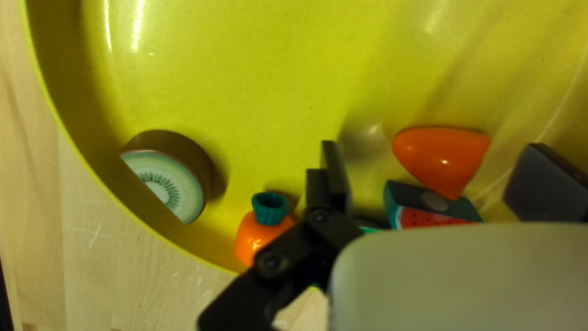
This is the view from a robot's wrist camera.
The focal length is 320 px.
Out of the surface at (x=357, y=141) and the surface at (x=169, y=248), the one further from the camera is the surface at (x=169, y=248).
Measured from the camera, the farther of the watermelon slice at (x=428, y=218) and the surface at (x=270, y=16) is the watermelon slice at (x=428, y=218).
How much farther the half kiwi at (x=168, y=177) is than the surface at (x=344, y=232) from the camera: 6.1 centimetres.
The camera sees the surface at (x=74, y=119) at a depth of 14.6 centimetres.
The straight-line distance between the surface at (x=367, y=114) and the half kiwi at (x=168, y=177) is 10.2 centimetres.
A straight line from the surface at (x=74, y=119) to the watermelon slice at (x=428, y=218) would be 17.8 centimetres long.
Seen from the camera, the surface at (x=17, y=40) lies at a depth of 14.8 centimetres.
